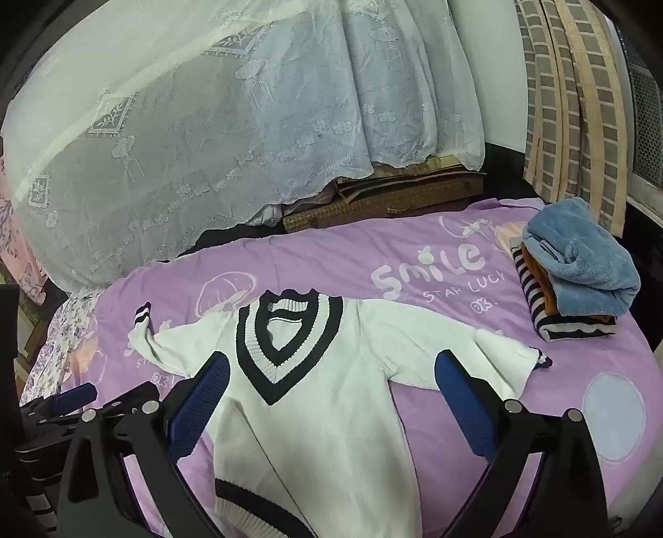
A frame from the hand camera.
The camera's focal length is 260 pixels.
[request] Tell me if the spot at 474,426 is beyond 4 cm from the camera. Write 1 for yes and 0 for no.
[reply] 1
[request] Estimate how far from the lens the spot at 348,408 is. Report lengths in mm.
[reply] Roughly 299 mm
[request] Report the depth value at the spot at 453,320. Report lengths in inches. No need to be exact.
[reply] Roughly 15 in
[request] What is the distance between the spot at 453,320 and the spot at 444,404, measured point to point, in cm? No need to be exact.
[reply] Roughly 15 cm
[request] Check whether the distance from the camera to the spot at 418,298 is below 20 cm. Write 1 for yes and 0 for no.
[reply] 0
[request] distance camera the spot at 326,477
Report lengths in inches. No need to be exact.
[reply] Roughly 9 in
